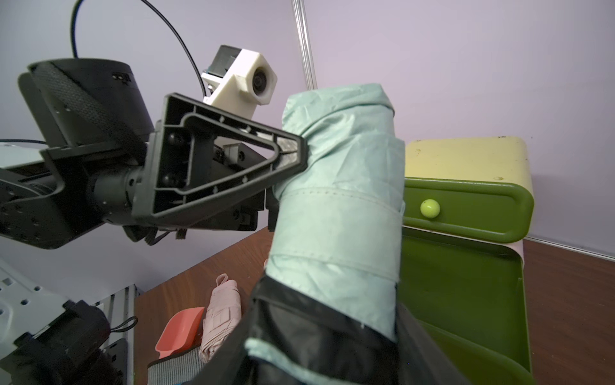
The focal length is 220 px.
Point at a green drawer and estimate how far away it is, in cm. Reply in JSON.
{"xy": [485, 210], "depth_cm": 24.8}
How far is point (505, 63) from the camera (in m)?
0.423
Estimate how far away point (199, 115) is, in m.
0.111
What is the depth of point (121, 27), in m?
0.507
